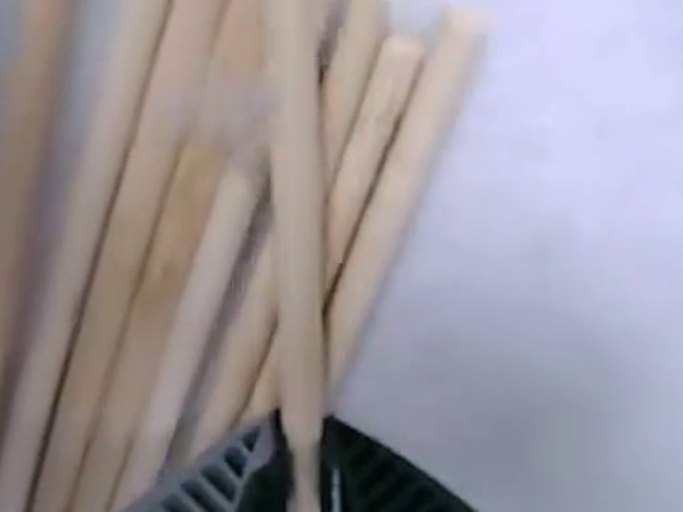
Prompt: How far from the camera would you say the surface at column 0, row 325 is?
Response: Approximately 13.0 cm

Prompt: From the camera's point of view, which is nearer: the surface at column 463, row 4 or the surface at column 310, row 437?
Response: The surface at column 463, row 4

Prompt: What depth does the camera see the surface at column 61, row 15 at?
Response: Approximately 11.4 cm

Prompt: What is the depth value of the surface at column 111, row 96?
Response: Approximately 11.7 cm

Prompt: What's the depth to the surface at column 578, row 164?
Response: Approximately 11.7 cm

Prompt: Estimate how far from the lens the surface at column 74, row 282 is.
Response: Approximately 12.6 cm

